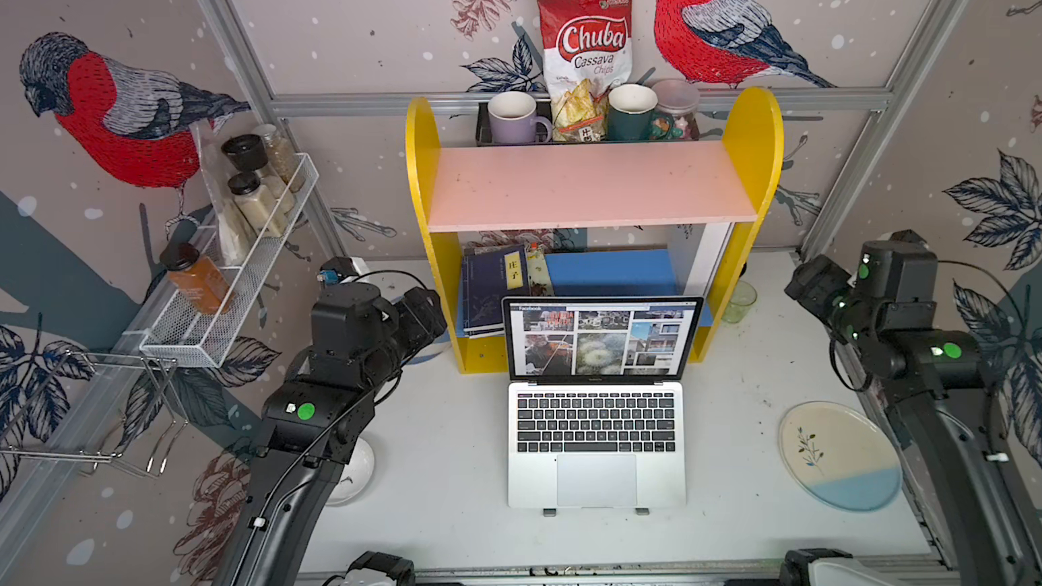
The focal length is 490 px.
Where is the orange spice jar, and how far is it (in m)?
(193, 275), 0.663 m
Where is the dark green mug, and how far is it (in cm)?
(630, 112), 80.9 cm
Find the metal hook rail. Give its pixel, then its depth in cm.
(93, 410), 56.8 cm
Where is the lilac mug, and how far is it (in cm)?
(513, 119), 82.4 cm
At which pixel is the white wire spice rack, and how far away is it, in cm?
(191, 324), 71.1 cm
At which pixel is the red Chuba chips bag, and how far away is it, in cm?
(585, 36), 79.4 cm
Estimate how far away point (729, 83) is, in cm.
96.1
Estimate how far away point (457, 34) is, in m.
0.884
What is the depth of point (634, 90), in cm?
85.6
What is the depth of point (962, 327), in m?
0.813
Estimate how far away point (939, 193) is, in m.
0.851
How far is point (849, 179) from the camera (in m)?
1.077
